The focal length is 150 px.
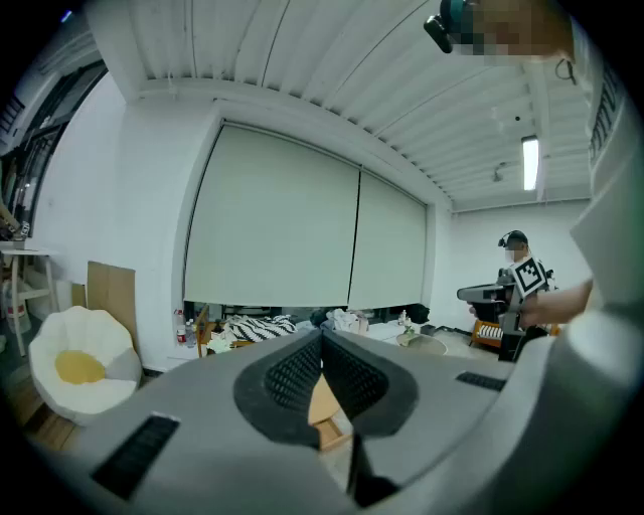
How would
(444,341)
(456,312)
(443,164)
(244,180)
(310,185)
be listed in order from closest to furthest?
1. (244,180)
2. (310,185)
3. (443,164)
4. (444,341)
5. (456,312)

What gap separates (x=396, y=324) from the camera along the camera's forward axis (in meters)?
2.162

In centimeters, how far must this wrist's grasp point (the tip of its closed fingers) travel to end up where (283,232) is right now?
144.5

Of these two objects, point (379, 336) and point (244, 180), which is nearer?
point (244, 180)

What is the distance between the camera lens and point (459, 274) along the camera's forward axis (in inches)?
104.86

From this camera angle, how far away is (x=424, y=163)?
1.902 m

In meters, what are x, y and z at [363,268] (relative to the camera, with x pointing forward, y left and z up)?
(1.930, -0.552, -0.144)

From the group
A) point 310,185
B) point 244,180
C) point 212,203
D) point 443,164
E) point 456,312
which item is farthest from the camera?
point 456,312

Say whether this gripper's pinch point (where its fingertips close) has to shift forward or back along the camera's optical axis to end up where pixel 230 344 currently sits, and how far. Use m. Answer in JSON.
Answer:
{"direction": "forward", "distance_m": 0.616}

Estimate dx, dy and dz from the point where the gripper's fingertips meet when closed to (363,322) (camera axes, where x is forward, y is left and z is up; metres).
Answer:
(1.563, -0.491, -0.720)

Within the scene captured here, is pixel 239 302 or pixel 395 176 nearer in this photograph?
pixel 239 302

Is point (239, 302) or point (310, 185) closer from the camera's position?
point (239, 302)

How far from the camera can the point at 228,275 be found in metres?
1.257

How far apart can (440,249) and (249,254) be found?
3.264 m

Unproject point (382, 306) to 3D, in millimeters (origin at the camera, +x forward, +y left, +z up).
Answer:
(2104, -913, -734)

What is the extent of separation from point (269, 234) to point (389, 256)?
1.709 metres

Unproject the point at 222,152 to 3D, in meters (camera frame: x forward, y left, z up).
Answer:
(1.171, 0.976, 1.041)

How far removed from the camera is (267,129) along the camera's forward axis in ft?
4.377

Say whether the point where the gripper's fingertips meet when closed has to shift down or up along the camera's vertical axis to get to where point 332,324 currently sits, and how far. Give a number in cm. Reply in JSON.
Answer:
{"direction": "down", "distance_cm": 73.1}

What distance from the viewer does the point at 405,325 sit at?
2.111 m

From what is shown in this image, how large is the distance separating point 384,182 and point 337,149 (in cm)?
92.6

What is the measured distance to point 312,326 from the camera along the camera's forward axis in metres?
1.677

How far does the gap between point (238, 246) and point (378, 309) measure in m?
2.197

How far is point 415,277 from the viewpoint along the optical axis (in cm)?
247.3

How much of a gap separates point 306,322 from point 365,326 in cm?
70.9

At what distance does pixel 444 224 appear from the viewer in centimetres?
266.5

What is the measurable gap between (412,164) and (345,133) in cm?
130.2
